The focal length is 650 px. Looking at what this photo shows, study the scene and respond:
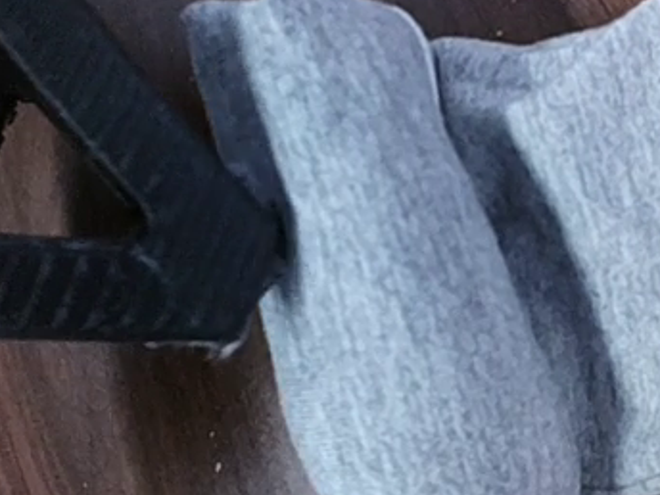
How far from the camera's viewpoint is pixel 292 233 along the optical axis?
0.268 ft

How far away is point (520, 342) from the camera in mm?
82

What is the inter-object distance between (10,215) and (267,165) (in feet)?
0.438

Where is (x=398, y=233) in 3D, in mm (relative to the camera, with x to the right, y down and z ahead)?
(8, -2, 76)

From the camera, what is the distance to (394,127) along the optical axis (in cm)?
7.8

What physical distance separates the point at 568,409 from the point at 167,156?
6.9 centimetres

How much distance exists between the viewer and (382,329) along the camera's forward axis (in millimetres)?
75

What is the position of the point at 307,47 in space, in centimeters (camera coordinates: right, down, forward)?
(-0.3, -2.5, 7.8)

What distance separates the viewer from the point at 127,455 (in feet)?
0.502

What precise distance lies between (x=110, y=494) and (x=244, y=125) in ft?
0.383

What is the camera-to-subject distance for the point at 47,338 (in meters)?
0.067

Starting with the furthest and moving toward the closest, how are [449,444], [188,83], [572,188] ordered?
[188,83] → [572,188] → [449,444]

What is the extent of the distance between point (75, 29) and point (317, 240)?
3.7cm

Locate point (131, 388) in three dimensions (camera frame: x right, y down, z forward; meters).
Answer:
(-0.049, 0.034, 0.152)

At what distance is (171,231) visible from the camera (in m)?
0.071

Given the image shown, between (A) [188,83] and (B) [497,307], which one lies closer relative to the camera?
(B) [497,307]

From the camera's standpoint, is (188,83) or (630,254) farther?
(188,83)

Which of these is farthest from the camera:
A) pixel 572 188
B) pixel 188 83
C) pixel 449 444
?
pixel 188 83

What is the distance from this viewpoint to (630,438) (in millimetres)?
89

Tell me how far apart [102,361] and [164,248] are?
10.0 centimetres

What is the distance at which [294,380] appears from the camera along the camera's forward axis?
8.3cm

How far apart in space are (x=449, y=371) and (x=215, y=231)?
32 millimetres

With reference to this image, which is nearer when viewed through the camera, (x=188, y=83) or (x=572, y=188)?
(x=572, y=188)
